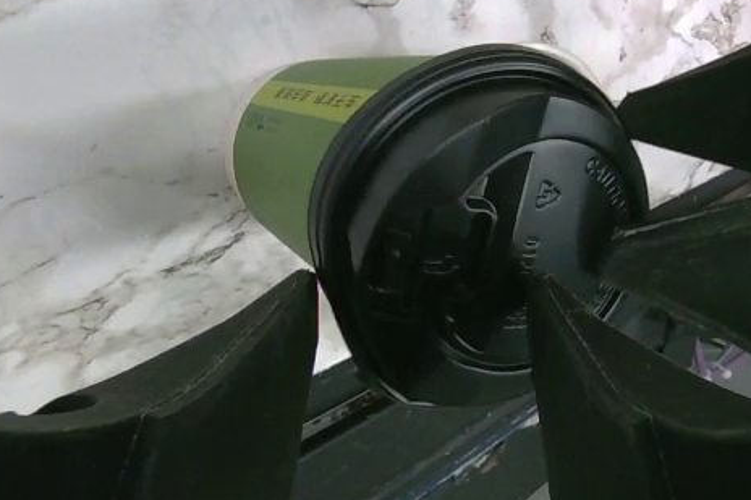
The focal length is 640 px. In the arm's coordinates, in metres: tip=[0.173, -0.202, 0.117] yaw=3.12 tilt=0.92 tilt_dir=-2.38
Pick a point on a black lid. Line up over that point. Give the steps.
Black lid: pixel (462, 212)
Going straight down, the gripper lands at: (422, 283)
Offset right in the picture ≈ 0.002 m
Offset up in the picture ≈ 0.020 m
Picture right, in the arm's axes = (cos(yaw), sin(yaw)) = (cos(3.12), sin(3.12)) = (-1.000, 0.022)
Picture up, in the arm's axes = (-sin(yaw), cos(yaw)) = (-0.022, -1.000)
Move = offset right × picture right + offset up × picture up = 0.002 × (-1.000, 0.022) + 0.020 × (-0.022, -1.000) = (-0.002, -0.020) m
New position = tip + move = (0.173, -0.202) + (-0.002, -0.020) = (0.171, -0.222) m
Length of the move = √((-0.002)² + (-0.020)²) = 0.02010 m
Lined up before moving (within 0.02 m)? 0.02010 ≥ 0.02, so no
